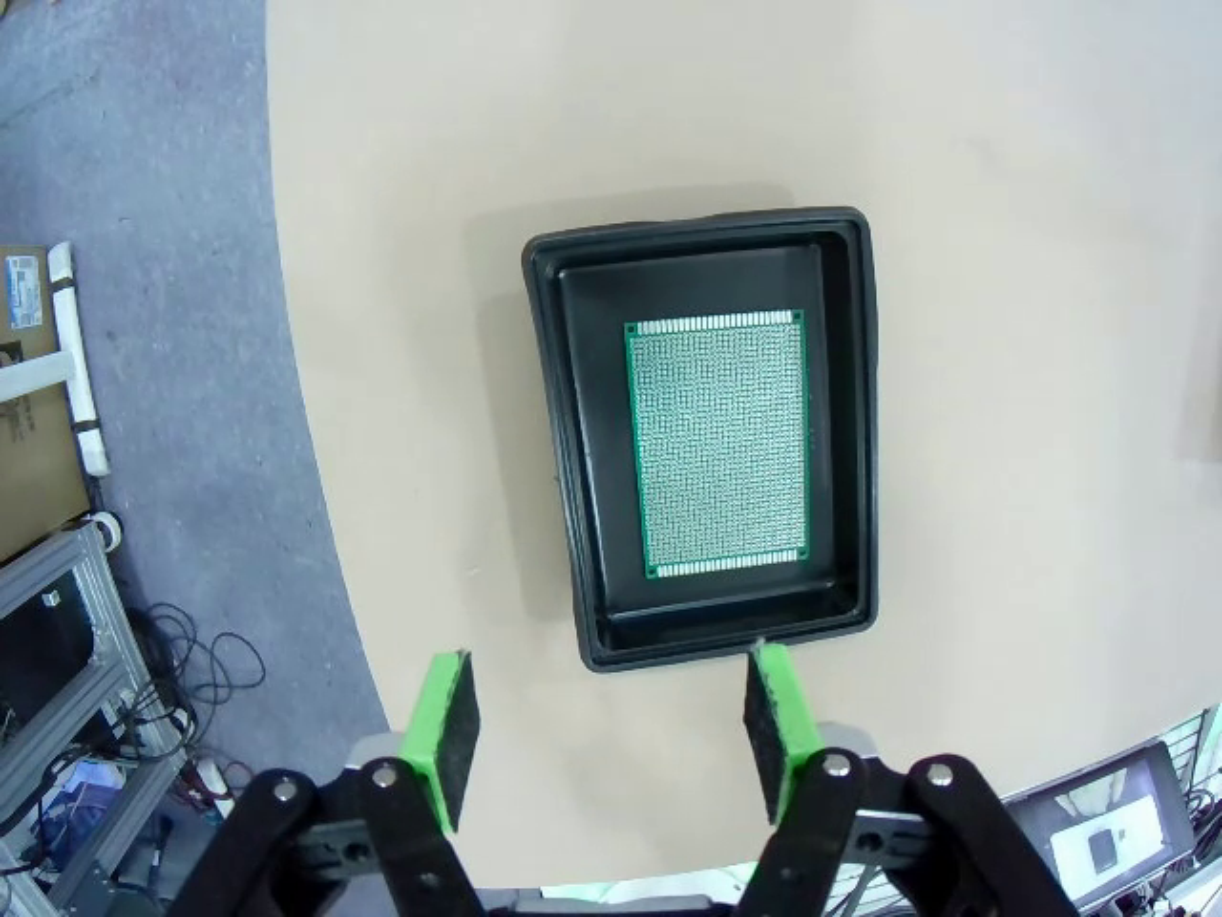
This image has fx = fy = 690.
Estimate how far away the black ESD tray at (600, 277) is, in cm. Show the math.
Physical span ≈ 13.3 cm
Opposite edges: (556, 455), (875, 410)
Span in the image = √((875 − 556)² + (455 − 410)²) = 322 px
Distance from the camera = focal length × physical span ÷ span in the image = 690 × 13.3 ÷ 322 = 28.5 cm
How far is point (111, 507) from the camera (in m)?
1.18
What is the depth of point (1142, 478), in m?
0.32
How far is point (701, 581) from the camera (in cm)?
32.2
